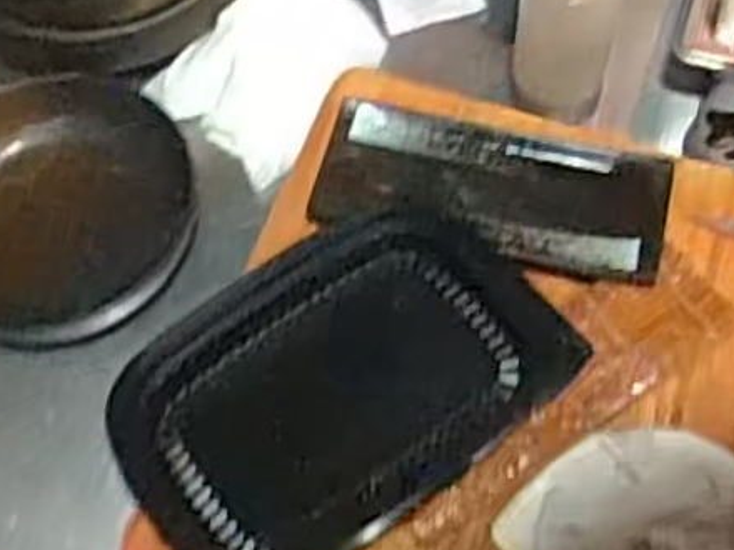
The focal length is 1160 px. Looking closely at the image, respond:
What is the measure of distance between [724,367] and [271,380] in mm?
272

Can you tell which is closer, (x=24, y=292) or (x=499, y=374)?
(x=499, y=374)

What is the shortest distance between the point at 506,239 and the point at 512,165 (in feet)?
0.173

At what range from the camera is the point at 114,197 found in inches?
32.12

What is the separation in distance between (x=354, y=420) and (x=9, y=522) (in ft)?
0.761

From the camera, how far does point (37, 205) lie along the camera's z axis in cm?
80.5

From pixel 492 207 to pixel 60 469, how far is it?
0.322 metres

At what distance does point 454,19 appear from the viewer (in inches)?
35.18

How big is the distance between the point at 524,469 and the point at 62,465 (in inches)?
11.55

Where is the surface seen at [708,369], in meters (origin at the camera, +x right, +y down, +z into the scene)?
(0.204, 0.056, 0.701)

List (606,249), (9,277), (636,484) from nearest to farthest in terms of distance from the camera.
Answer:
1. (636,484)
2. (606,249)
3. (9,277)

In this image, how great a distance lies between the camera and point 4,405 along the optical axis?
759 mm

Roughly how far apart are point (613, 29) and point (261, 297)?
285mm

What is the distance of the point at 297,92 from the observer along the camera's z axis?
0.855 metres

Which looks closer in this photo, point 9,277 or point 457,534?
point 457,534

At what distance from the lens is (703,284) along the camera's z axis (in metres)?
0.722

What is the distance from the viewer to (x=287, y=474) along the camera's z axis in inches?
26.60

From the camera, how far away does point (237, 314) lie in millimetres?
706

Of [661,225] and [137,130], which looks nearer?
[661,225]

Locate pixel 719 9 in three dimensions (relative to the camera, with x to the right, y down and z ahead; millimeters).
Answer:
(258, -194, 853)

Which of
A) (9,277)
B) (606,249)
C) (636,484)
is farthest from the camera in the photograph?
(9,277)

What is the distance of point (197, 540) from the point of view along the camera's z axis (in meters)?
0.658

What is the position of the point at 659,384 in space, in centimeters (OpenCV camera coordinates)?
(17.3, 6.5, 69.3)
